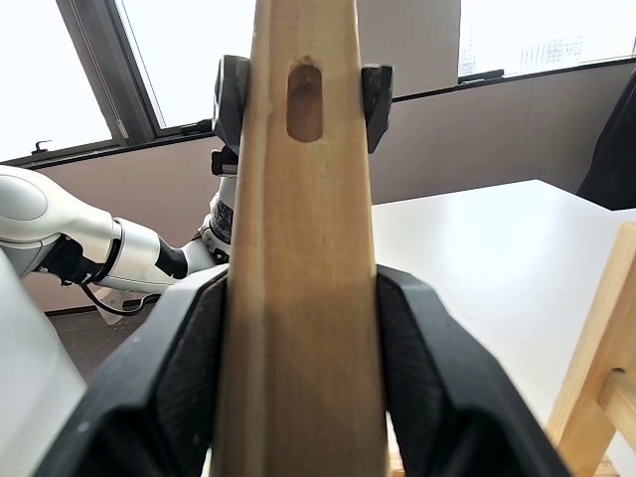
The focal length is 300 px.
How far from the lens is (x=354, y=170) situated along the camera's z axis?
0.09 meters

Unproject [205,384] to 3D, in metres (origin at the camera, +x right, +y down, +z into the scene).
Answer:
(-0.025, 0.030, 0.071)

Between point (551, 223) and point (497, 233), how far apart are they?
10.9 centimetres

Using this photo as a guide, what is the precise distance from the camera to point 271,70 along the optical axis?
10.4 centimetres

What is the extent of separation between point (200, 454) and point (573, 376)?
238 mm

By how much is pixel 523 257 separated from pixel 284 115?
1.847 feet

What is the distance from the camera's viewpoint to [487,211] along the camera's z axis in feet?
2.24

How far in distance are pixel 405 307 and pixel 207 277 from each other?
5.2 cm

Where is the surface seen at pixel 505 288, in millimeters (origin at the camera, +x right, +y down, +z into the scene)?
(296, 51, 464)

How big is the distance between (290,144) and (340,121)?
1.9 cm

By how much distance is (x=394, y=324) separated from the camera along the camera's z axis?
0.245 feet

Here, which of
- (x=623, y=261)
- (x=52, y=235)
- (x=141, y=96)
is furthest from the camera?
(x=141, y=96)

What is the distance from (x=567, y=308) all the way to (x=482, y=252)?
0.544 feet

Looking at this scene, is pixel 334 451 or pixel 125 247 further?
pixel 125 247

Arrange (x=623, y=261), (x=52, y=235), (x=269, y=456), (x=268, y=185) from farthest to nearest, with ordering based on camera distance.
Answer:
1. (x=52, y=235)
2. (x=623, y=261)
3. (x=268, y=185)
4. (x=269, y=456)

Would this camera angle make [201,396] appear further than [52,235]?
No

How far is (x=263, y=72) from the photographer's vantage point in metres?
0.10

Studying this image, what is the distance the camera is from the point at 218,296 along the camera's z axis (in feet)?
0.26

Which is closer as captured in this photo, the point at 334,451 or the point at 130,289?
the point at 334,451

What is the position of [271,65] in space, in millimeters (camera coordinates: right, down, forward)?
(-14, -66, 104)

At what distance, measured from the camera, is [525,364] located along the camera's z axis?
0.35 meters

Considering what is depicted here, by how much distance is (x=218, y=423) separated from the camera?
0.07 meters

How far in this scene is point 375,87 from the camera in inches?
4.26
